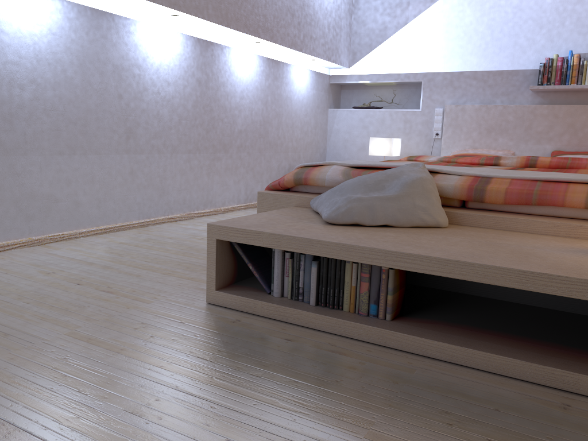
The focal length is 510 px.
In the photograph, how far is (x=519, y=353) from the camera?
4.66 feet

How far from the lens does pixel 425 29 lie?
496 centimetres

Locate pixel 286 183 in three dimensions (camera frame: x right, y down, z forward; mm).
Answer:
(-35, -183, 2513)

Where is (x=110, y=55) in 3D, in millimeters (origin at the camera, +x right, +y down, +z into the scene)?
(-1091, -978, 3027)

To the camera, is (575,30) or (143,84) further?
(575,30)

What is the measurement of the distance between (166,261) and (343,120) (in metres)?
3.45

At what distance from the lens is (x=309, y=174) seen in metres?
2.46

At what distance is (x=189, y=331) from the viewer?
1.64 metres

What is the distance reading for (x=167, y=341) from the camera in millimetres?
1547

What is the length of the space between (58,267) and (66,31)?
1324 mm

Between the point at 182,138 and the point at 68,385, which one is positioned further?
the point at 182,138

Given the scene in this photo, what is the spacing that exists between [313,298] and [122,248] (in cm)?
141

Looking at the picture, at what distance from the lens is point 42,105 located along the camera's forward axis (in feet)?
8.82

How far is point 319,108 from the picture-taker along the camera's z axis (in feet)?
17.7

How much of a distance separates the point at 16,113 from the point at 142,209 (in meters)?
1.02

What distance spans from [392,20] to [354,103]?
0.98 meters

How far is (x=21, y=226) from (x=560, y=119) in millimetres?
4194

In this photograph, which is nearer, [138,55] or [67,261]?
[67,261]

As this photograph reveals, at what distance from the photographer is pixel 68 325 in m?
1.65

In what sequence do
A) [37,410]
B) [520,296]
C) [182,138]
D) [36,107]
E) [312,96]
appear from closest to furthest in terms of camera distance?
[37,410] < [520,296] < [36,107] < [182,138] < [312,96]

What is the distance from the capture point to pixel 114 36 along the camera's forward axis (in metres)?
3.04

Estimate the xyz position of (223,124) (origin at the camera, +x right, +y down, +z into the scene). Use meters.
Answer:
(-0.56, -0.75, 4.02)

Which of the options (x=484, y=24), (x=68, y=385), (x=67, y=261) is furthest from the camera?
(x=484, y=24)
